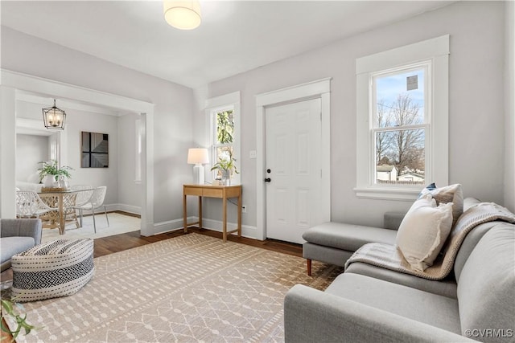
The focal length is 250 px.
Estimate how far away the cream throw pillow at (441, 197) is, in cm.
159.7
